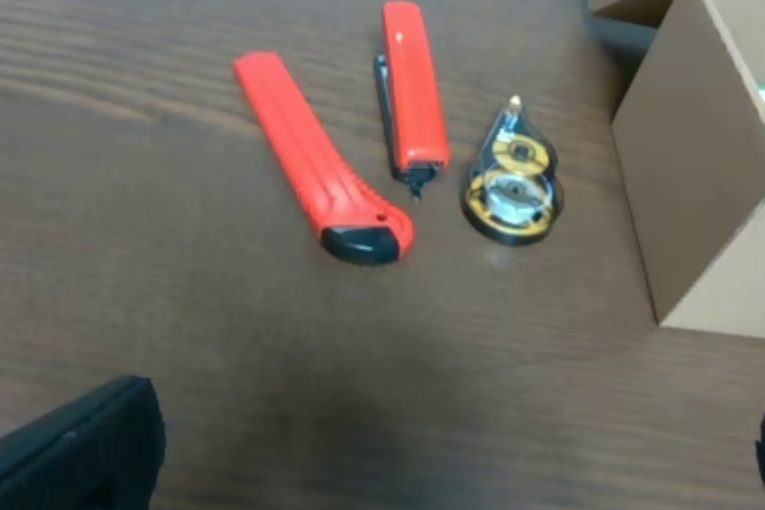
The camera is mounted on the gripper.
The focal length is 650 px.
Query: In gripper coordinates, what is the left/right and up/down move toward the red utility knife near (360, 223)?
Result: Left: 3.9 centimeters, down: 6.0 centimeters.
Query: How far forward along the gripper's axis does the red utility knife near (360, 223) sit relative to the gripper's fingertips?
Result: 16.2 centimeters.
